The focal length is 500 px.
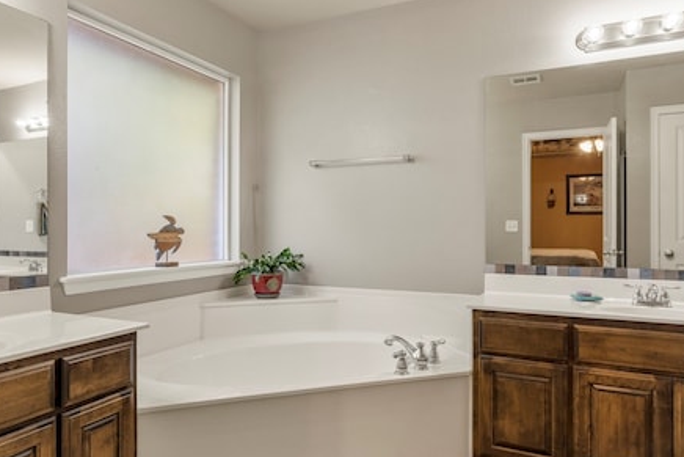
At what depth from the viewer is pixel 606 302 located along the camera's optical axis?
2.57 metres

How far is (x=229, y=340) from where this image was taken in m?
2.98

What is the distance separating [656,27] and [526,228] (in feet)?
3.80

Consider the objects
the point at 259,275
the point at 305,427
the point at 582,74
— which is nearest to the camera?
the point at 305,427

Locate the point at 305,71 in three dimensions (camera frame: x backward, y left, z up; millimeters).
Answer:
(-3420, 253, 1064)

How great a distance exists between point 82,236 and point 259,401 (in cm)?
120

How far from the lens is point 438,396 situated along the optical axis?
7.97 ft

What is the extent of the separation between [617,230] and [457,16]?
4.93 feet

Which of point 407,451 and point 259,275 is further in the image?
point 259,275

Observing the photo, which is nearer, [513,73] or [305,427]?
[305,427]

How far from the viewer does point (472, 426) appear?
8.09 feet

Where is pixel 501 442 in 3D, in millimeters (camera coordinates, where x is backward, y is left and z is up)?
(-2407, -754, -1013)

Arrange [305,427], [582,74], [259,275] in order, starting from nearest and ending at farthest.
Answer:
[305,427] < [582,74] < [259,275]

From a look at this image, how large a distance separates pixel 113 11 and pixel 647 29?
8.60 feet

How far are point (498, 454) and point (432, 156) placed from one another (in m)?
1.65

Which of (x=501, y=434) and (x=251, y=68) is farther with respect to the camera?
(x=251, y=68)

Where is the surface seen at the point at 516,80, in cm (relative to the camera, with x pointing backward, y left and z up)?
(-283, -97, 82)

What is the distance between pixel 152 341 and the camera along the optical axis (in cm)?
263

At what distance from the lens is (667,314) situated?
7.17 ft

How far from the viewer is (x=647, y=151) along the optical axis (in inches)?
102

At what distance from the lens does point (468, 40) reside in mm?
2966

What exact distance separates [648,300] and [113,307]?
8.48 feet

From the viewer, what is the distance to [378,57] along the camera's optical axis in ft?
10.5
